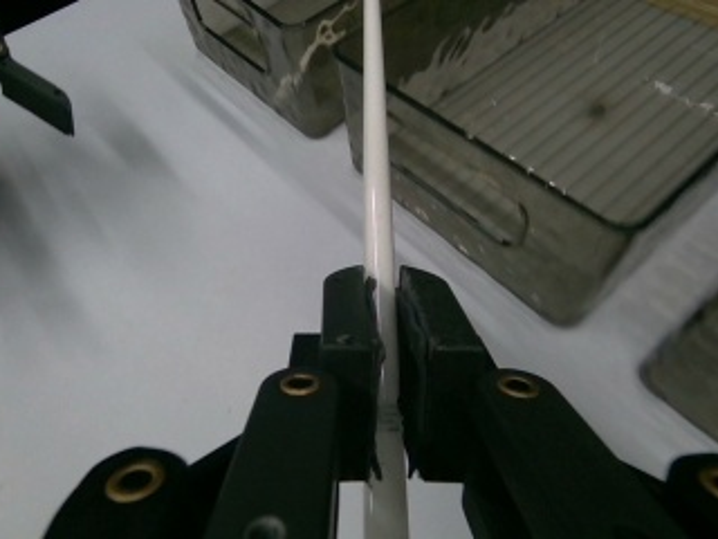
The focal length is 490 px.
**Question:** Measure how far the spot at <252, 183> and the white tabletop seen at <137, 279> are from each other. (Unit: cm) Reply in plain English.
**Answer:** Best guess: 8.6 cm.

**Question:** what is distance of the spot at <221, 297> to the camera
(Unit: cm) Reply in plain English.
**Answer:** 24.9 cm, roughly.

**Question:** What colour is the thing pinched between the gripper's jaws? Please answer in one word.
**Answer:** White

**Question:** What's the camera depth reading for the spot at <108, 203> in cm? Reply in plain English.
**Answer:** It's 29.4 cm away.

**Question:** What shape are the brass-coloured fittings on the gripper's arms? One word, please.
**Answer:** Round

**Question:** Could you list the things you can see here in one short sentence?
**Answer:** I can see a black gripper holding a thin white rod, several see-through grey bins, and a pale surface beneath them.

**Question:** What's the depth of the white tabletop seen at <137, 279> in this frame in cm? Reply in plain English.
**Answer:** Close to 26.1 cm.

